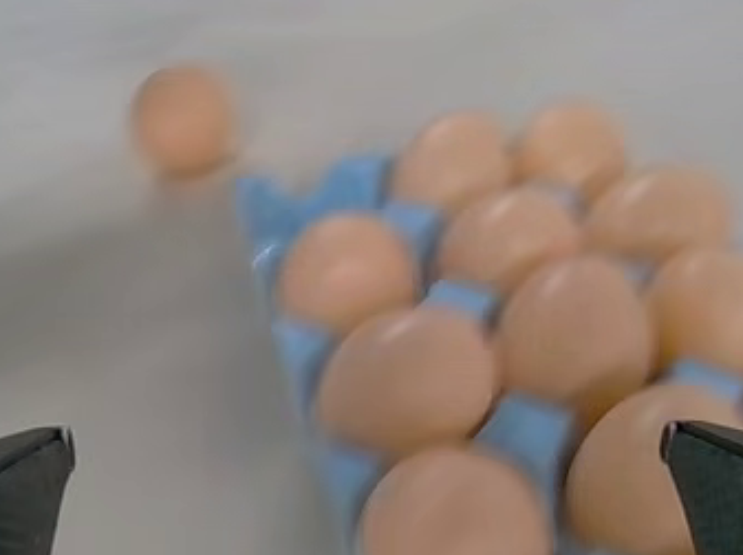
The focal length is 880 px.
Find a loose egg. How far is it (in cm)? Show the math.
Pixel: (181, 115)
Opposite edges: (185, 64), (185, 181)
Apparent size = 181 − 64 = 117 px
True size ≈ 4.6 cm
Depth = focal length × true size / apparent size = 880 × 4.6 / 117 = 34.6 cm
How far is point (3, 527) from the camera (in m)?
0.08
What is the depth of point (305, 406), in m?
0.23
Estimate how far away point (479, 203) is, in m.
0.27
